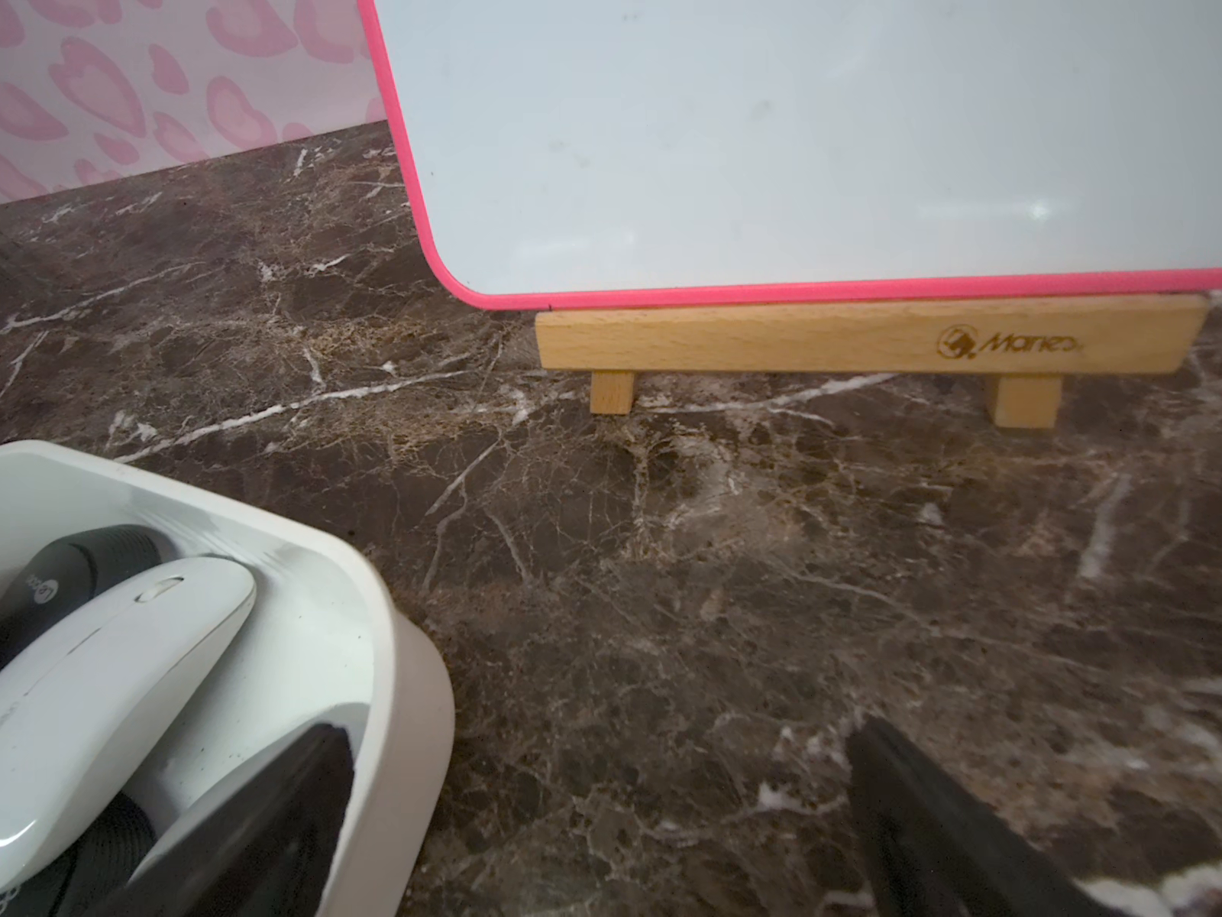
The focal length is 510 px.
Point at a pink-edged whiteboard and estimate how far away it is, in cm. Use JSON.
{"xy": [660, 150], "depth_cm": 16.6}
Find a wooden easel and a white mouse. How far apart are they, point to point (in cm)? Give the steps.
Wooden easel: at (1021, 341), depth: about 15.0 cm
White mouse: at (59, 730), depth: about 15.9 cm
Gap across the image: about 31.2 cm
Depth gap = 15.9 - 15.0 = 0.9 cm
Distance = sqrt(gap across the image^2 + depth gap^2) = sqrt(31.2^2 + 0.9^2) = 31.2 cm
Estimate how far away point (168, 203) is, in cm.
44.9
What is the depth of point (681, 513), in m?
0.205
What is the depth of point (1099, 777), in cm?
14.1
